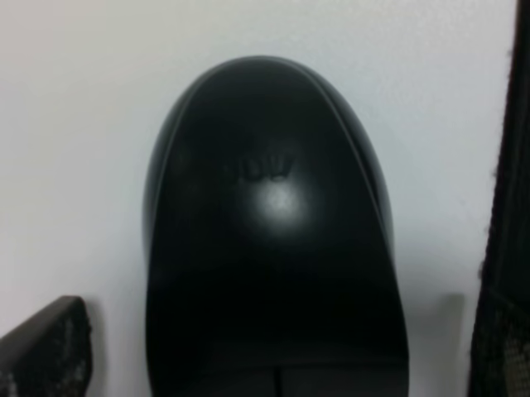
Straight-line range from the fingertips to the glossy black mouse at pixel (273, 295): 0.027 metres.
